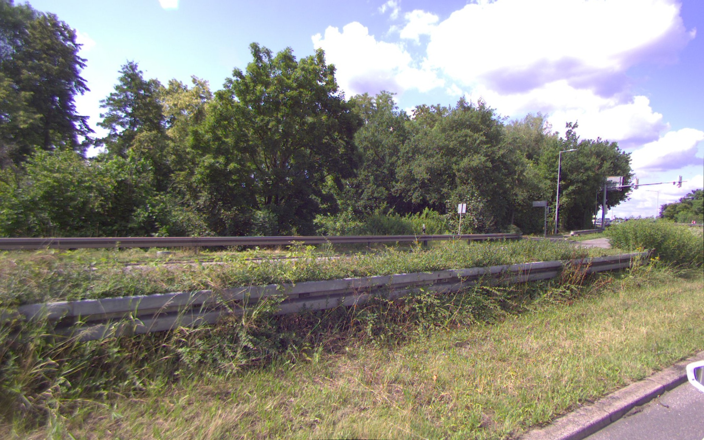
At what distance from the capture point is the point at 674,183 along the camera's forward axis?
127ft

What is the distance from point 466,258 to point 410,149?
25000 mm

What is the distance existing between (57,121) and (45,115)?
2.03 m

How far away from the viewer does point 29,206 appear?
13.5m

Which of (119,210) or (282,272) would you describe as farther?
(119,210)

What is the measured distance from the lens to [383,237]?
60.0 ft

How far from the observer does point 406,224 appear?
851 inches

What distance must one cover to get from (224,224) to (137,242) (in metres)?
3.66

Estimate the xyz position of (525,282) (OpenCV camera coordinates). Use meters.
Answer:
(2.77, 0.93, 5.85)

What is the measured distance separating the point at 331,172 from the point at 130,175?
9.28 meters

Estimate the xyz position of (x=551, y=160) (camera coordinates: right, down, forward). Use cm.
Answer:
(2249, -680, 4129)

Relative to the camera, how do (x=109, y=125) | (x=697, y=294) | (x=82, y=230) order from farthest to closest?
(x=109, y=125)
(x=82, y=230)
(x=697, y=294)

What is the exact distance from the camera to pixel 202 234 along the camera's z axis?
15.4 metres

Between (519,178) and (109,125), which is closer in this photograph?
(519,178)

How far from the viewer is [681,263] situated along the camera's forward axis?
943cm

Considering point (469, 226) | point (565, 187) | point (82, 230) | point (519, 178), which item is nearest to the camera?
point (82, 230)

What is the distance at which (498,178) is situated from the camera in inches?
1073

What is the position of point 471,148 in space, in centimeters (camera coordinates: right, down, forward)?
(857, -521, 2652)

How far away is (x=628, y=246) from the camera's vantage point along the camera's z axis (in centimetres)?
885

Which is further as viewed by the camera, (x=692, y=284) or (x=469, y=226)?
(x=469, y=226)

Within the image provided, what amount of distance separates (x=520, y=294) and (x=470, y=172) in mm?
23847

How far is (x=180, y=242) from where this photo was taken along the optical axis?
12.8m

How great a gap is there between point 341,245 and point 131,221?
9297 millimetres
